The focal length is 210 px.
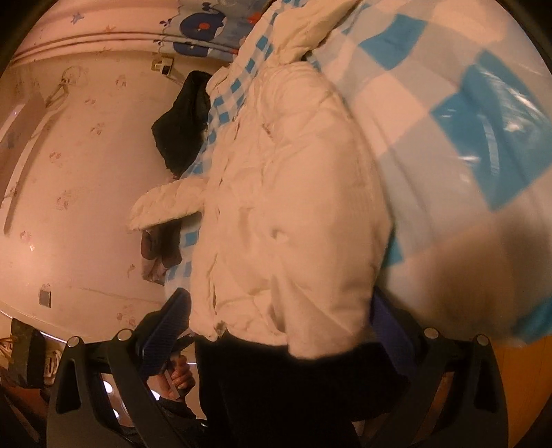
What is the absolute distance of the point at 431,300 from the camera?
3.45 inches

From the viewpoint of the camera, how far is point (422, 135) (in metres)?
0.09

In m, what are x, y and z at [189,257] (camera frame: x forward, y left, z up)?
(0.663, 0.295, -0.087)

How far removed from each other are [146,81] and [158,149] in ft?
1.95

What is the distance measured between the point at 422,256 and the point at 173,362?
49.5cm

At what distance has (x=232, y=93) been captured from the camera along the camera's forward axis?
2.365 feet

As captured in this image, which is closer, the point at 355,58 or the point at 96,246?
the point at 355,58

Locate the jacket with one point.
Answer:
[293, 207]

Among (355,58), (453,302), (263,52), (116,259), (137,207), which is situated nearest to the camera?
(453,302)

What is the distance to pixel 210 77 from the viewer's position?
85.9 centimetres

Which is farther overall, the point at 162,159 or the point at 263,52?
the point at 162,159

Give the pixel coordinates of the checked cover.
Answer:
(449, 121)

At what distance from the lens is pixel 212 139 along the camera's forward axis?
31.76 inches

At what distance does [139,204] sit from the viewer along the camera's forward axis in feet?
2.16

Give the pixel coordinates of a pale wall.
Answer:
(69, 172)

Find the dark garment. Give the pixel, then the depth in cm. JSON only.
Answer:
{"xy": [183, 121], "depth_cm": 90.8}

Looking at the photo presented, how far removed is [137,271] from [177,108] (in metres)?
0.88

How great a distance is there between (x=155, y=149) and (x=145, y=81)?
1.883ft

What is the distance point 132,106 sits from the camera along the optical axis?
1.03 metres

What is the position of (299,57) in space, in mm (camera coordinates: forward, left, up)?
(247, -33, 268)

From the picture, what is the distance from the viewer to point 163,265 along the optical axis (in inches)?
28.14
